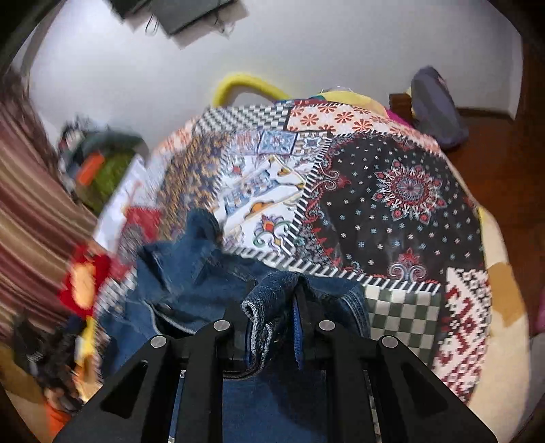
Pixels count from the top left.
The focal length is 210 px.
1. From where this photo was taken, how far away is the bedspread at (391, 204)? Give it in metres. Leave out the unit. If something is missing from the image, reply 'N/A'.
0.231
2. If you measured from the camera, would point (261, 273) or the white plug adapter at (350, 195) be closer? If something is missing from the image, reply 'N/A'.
N/A
3. In this picture, how far from the camera is the jeans at (269, 292)? Give it in metres. Leave out the unit. If something is missing from the image, reply 'N/A'.
0.097
